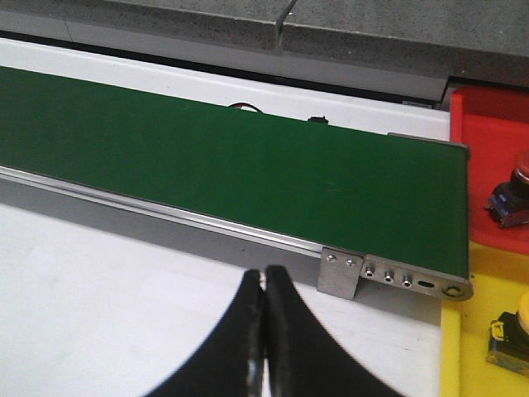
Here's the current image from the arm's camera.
Query: Turn this picture through a full turn: is the yellow button at 512,334 then on the left or right of it?
a) right
b) left
Result: a) right
Query: After mirroring the image top-to-bottom, on which side of the gripper, right or left, would the yellow button at 512,334 sit?
a) left
b) right
Result: b) right
Query: Pulling a blind down over this picture from the top, which disappears first: the red button at 514,193 or the yellow button at 512,334?
a) the red button
b) the yellow button
Result: a) the red button
